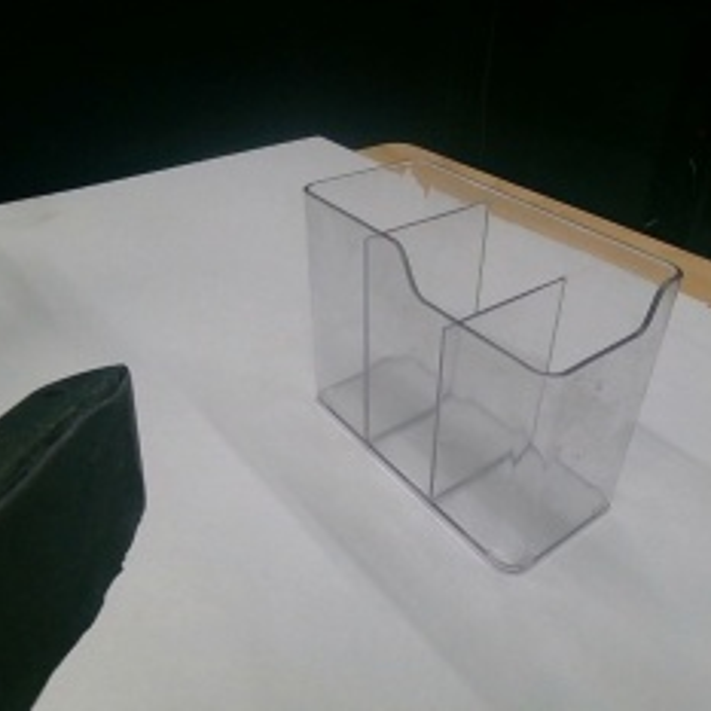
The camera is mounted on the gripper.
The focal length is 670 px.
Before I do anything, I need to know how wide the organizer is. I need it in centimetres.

13.4 centimetres

